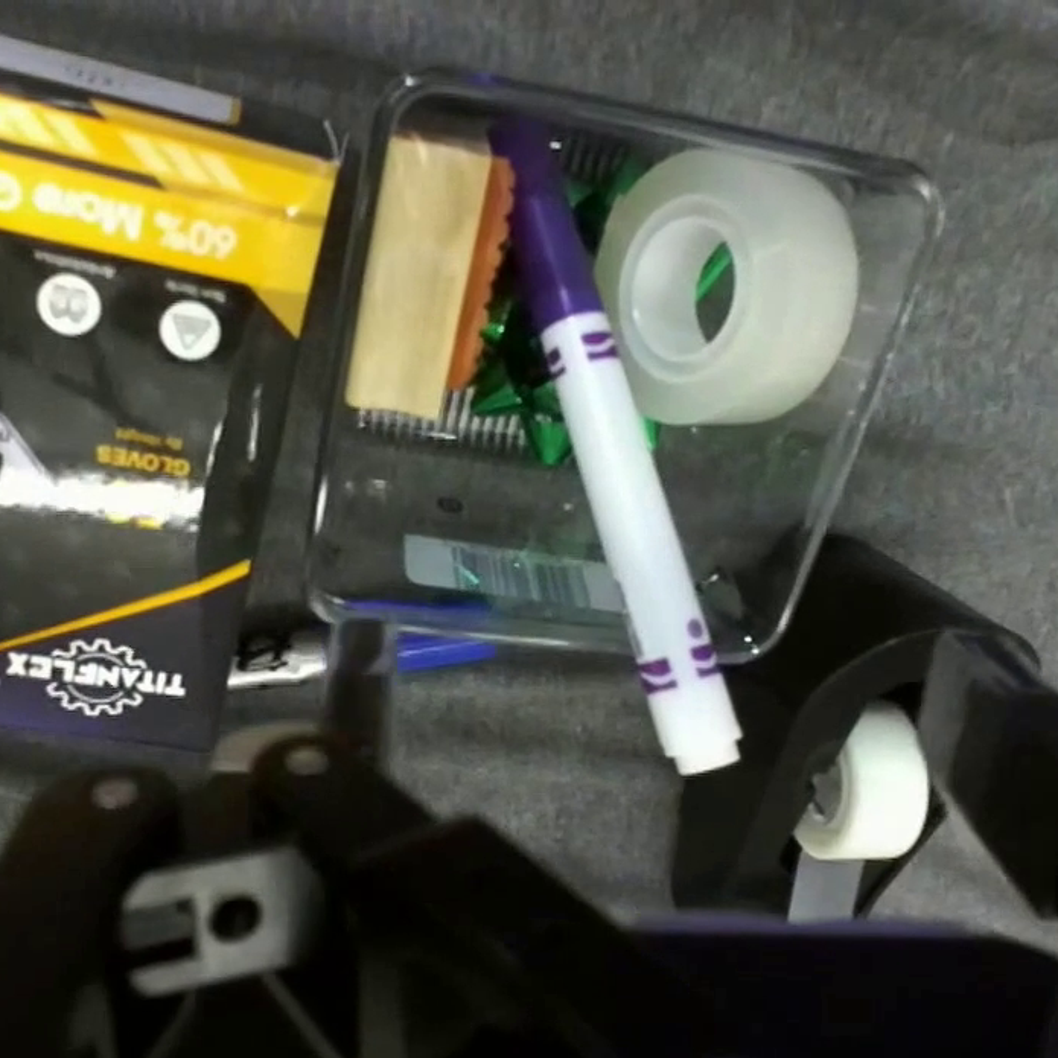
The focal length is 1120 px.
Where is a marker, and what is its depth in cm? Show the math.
Pixel: (630, 487)
Edge pixels: (574, 455), (646, 433)
Span in the image = sqrt((646 - 574)**2 + (455 - 433)**2) = 75 px
Real span ~ 1.5 cm
Depth = focal length * real span / span in the image = 1120 * 1.5 / 75 = 22.4 cm
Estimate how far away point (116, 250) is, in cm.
19.9
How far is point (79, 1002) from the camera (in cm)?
8.4
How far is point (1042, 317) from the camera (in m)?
0.29
